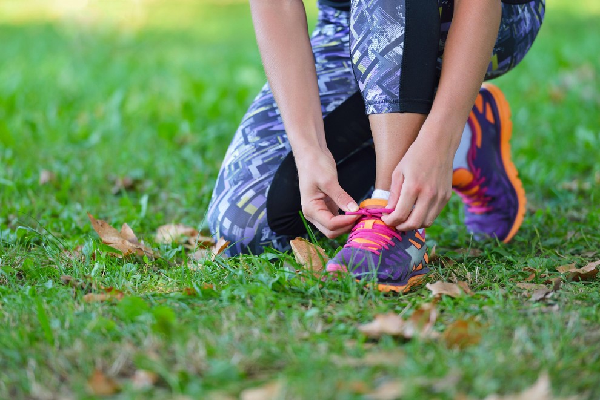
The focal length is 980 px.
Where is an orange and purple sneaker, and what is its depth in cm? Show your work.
Pixel: (491, 170)
Edge pixels: (487, 83), (492, 237)
Size in pixels = sqrt((492 - 487)^2 + (237 - 83)^2) = 154 px
Real size ≈ 24.0 cm
Distance = focal length * real size / size in pixels = 980 * 24.0 / 154 = 152.7 cm
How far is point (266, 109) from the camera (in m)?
1.494
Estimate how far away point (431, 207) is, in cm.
117.8
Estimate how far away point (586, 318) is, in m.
1.082
